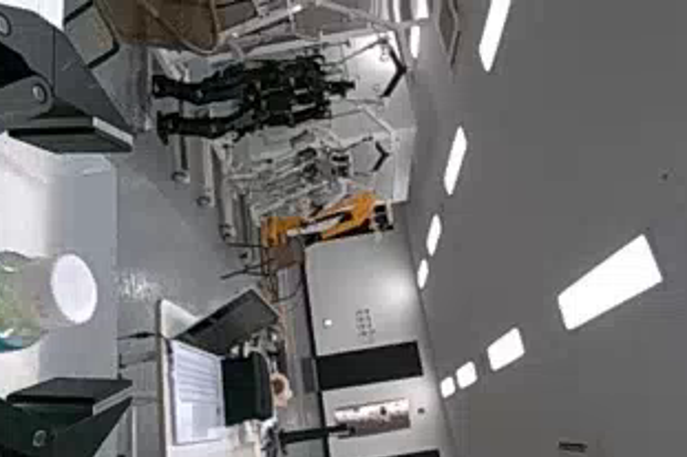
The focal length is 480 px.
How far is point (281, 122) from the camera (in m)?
3.41
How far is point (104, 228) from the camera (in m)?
0.54
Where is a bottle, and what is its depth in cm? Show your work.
Pixel: (14, 296)
Endpoints: (17, 254), (17, 347)
Span in pixels = 347 - 254 = 93 px
Physical span: about 5.0 cm
Depth = focal length * physical span / span in pixels = 480 * 5.0 / 93 = 25.8 cm
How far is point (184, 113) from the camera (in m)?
3.64
